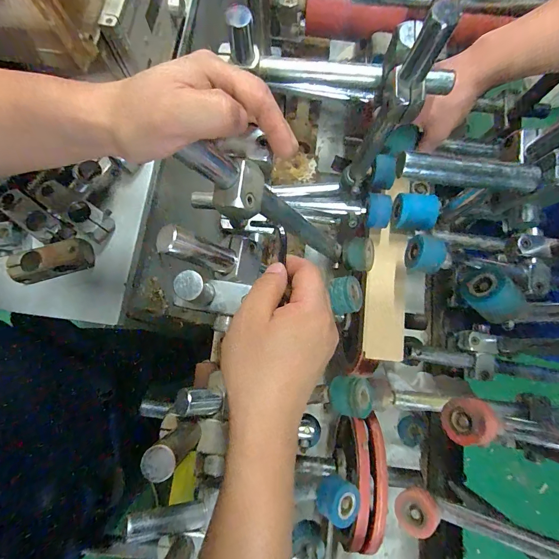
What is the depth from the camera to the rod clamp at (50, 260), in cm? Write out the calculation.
Opposite edges: (6, 273), (93, 249)
Physical size parallel to the image plane ≈ 10.7 cm
Apparent size = √((93 - 6)² + (273 - 249)²) = 90 px
Focal length ≈ 320 px
Distance from the camera = focal length × physical size / apparent size = 320 × 10.7 / 90 = 38.0 cm
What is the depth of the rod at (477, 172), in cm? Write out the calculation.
Opposite edges: (396, 166), (541, 180)
Physical size parallel to the image plane ≈ 12.6 cm
Apparent size = √((541 - 396)² + (180 - 166)²) = 146 px
Distance from the camera = focal length × physical size / apparent size = 320 × 12.6 / 146 = 27.6 cm
